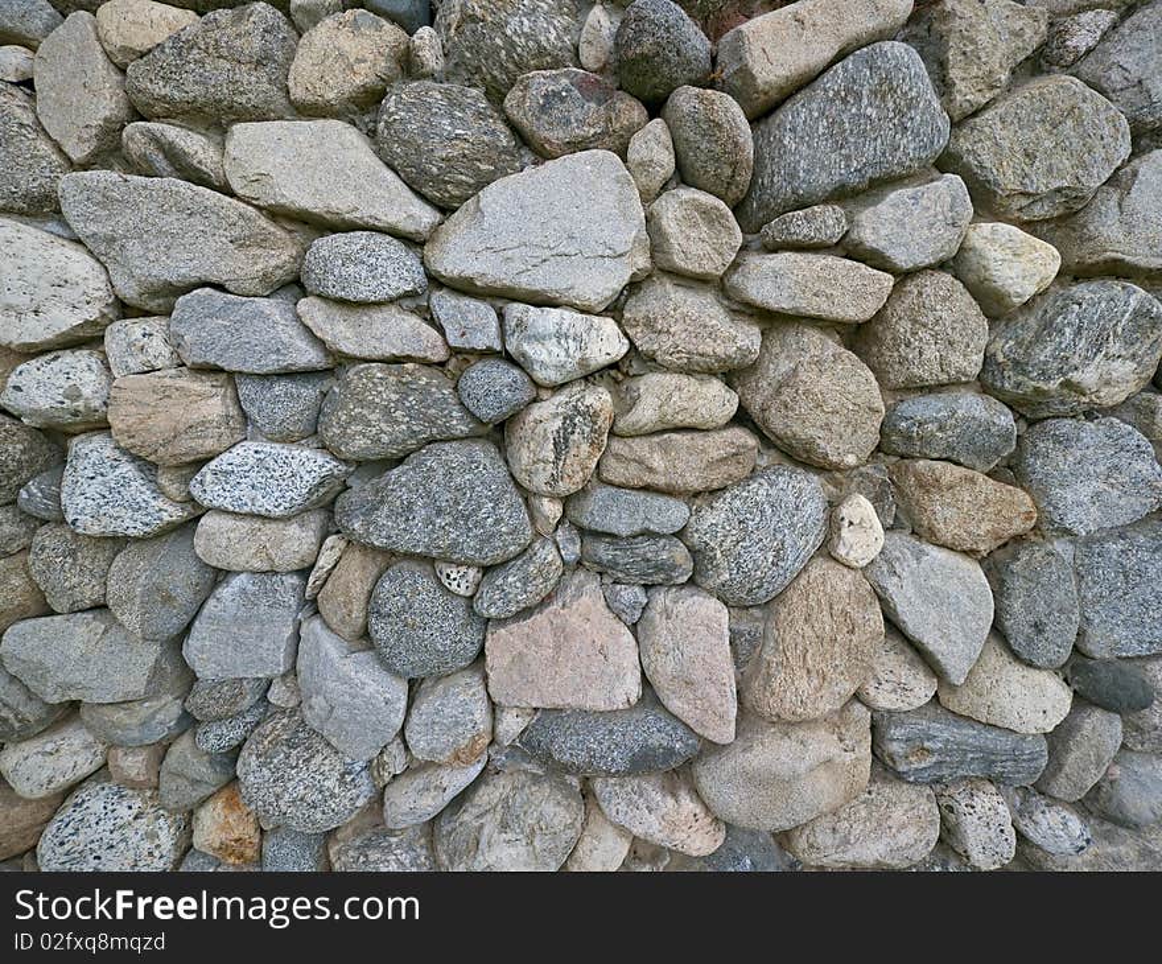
A straight line from the light colored stone near (689,659) to the gray stone near (163,233) would be 34.6 inches long.
The estimated depth of the gray stone near (163,233) from the camera is 28.7 inches.
The beige stone near (787,769) appears at a camera distance of 32.8 inches.
Seen from the camera, the light colored stone near (689,659) lies at a depth of 32.0 inches.
